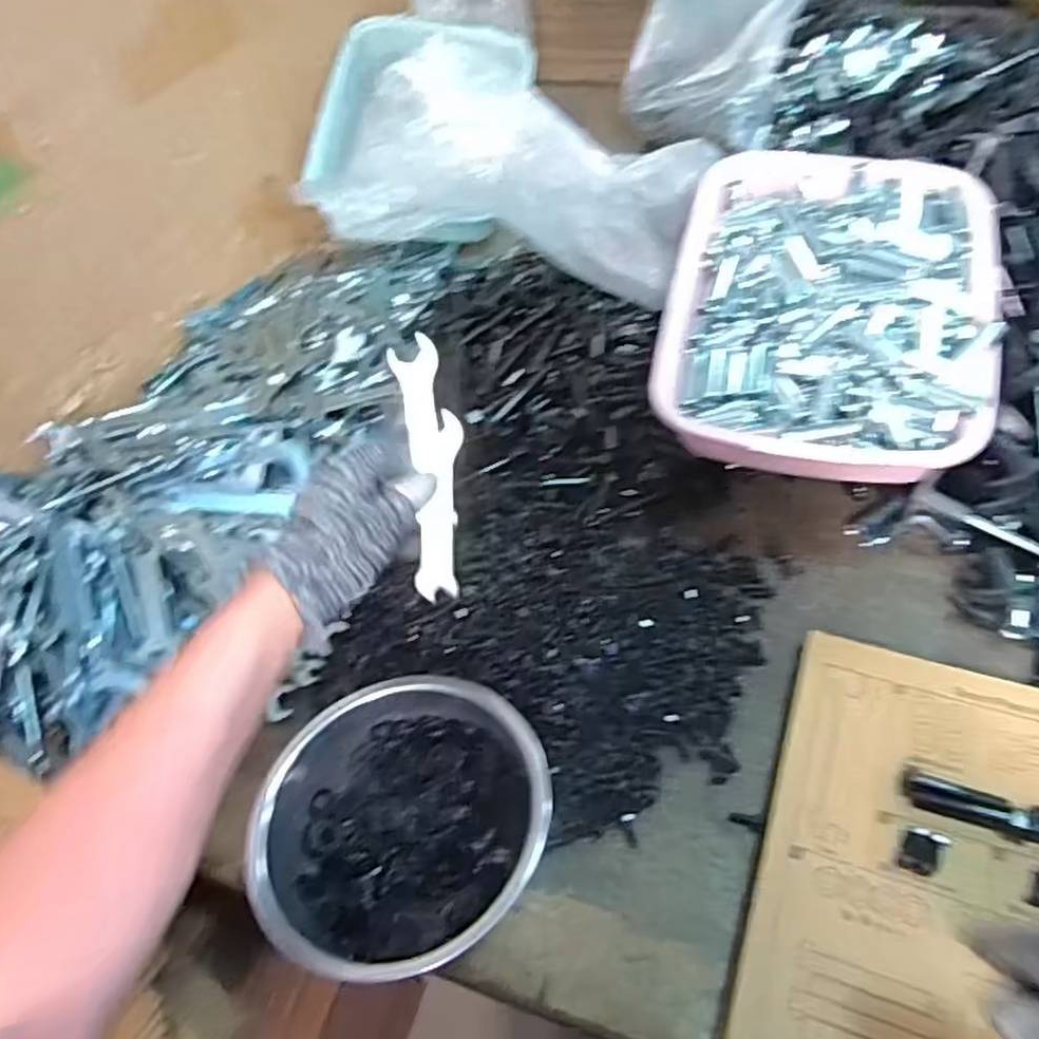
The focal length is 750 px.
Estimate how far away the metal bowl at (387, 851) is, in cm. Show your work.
Edge pixels: (246, 831), (549, 831)
Real size ≈ 18.3 cm
Apparent size = 549 - 246 = 303 px
Distance from the camera = focal length × real size / apparent size = 750 × 18.3 / 303 = 45.3 cm
